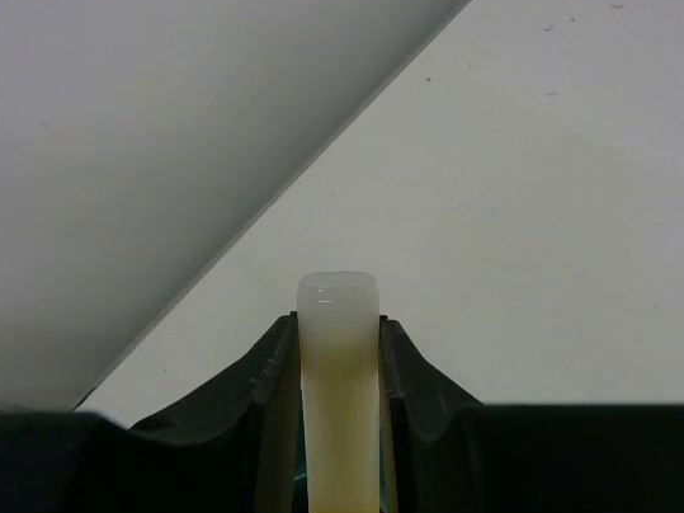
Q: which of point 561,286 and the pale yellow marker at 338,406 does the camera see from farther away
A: The farther one is point 561,286.
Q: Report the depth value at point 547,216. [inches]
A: 12.8 in, roughly.
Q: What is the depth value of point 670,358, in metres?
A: 0.258 m or so.
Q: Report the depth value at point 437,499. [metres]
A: Maybe 0.053 m.
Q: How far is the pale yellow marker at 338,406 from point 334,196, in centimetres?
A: Around 27.6 cm.
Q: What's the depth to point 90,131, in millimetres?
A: It's roughly 406 mm from the lens.
